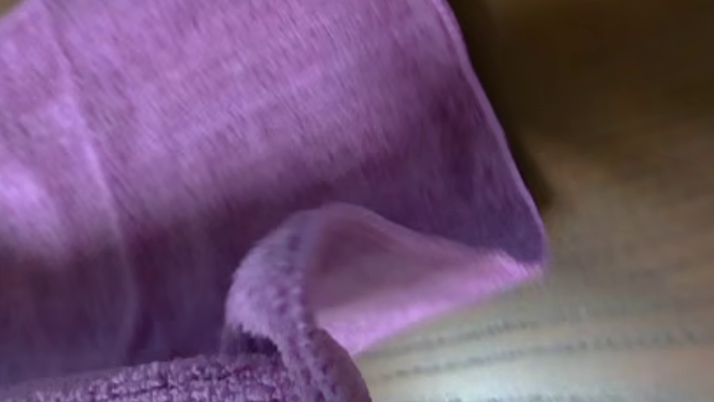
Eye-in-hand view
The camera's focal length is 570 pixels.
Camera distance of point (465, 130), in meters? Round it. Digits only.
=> 0.16
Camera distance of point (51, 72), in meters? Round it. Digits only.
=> 0.23
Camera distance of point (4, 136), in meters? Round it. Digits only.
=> 0.24
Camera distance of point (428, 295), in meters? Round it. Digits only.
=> 0.17
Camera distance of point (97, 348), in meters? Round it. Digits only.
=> 0.23
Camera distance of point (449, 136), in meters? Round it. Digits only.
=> 0.17
